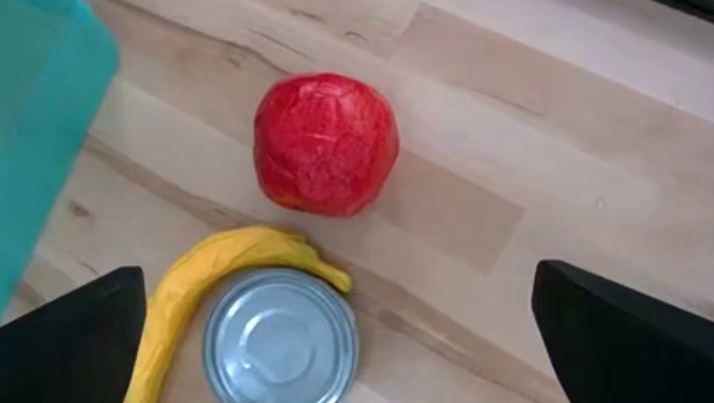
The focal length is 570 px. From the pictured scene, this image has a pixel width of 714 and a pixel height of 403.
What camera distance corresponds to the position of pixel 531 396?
1.037 feet

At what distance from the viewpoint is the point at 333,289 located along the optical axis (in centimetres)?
33.0

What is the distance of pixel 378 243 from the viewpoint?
34.0 centimetres

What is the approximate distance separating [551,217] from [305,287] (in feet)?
0.466

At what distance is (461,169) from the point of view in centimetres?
34.1

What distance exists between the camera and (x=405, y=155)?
34.7cm

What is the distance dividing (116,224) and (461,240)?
21.9 centimetres

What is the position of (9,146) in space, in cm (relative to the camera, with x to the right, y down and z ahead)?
(-20.9, -3.3, 32.5)

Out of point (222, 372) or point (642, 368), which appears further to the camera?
point (222, 372)

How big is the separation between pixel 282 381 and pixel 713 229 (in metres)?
0.240

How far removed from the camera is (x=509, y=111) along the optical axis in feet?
1.126

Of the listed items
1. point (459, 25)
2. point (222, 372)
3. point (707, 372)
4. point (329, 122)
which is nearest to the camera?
point (707, 372)

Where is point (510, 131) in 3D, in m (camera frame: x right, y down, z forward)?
(0.087, -0.041, 0.341)

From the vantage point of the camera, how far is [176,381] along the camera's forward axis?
0.341 m

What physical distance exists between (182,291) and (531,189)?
205 millimetres

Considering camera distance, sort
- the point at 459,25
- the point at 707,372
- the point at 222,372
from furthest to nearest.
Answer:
the point at 459,25
the point at 222,372
the point at 707,372

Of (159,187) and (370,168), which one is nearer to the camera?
(370,168)

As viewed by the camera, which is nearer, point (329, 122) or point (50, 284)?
point (329, 122)

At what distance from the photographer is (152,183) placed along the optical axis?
1.197 ft

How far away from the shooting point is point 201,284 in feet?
1.039

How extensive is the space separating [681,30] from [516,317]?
0.185 m

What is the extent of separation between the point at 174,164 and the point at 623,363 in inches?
12.70

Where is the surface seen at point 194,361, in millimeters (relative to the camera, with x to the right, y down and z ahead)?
(-99, 97, 340)
